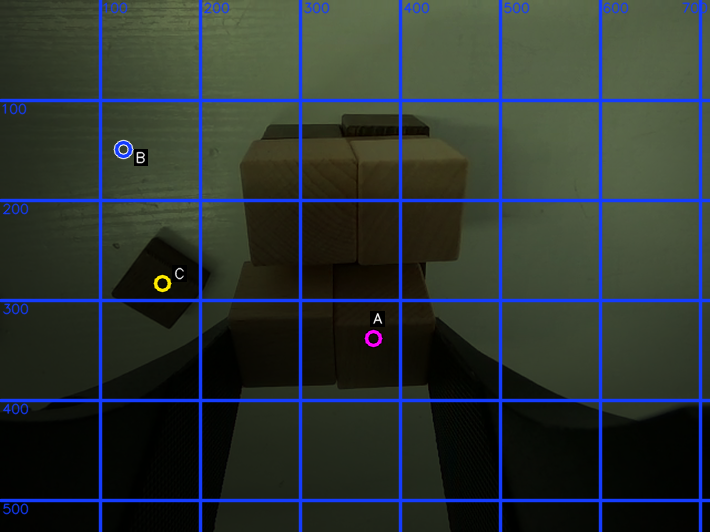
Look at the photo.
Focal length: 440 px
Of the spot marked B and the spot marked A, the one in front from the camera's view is the spot marked A.
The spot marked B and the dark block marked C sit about 0.057 m from each other.
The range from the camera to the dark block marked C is 0.187 m.
